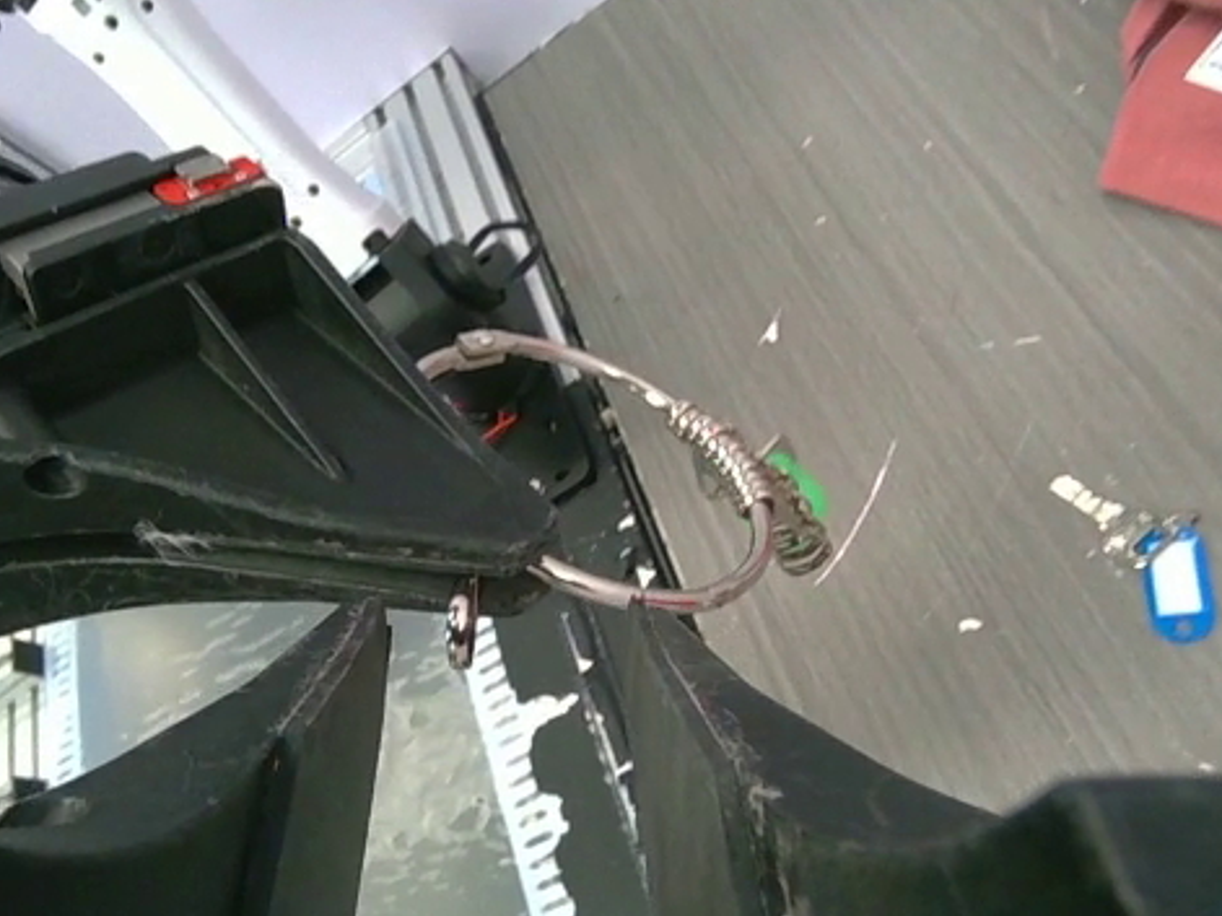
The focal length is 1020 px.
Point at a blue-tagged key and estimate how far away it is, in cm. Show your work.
Pixel: (1181, 600)
Edges: (1169, 532), (1187, 642)
Apparent size = √((1187 − 1169)² + (642 − 532)²) = 111 px
True size ≈ 4.5 cm
Distance = focal length × true size ÷ apparent size = 1020 × 4.5 ÷ 111 = 41.4 cm
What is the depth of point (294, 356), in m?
0.189
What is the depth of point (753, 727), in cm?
9.4
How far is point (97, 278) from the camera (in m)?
0.172
